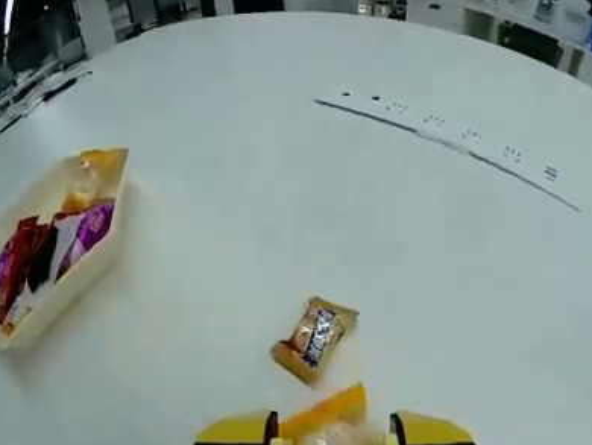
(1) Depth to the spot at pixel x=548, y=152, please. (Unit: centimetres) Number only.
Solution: 25.1
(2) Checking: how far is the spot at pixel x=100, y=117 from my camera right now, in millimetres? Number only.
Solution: 441
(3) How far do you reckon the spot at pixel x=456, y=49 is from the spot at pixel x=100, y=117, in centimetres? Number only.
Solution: 65.2
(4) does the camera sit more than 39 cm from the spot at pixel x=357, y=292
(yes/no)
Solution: No
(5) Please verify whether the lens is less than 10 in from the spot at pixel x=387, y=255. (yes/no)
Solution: Yes
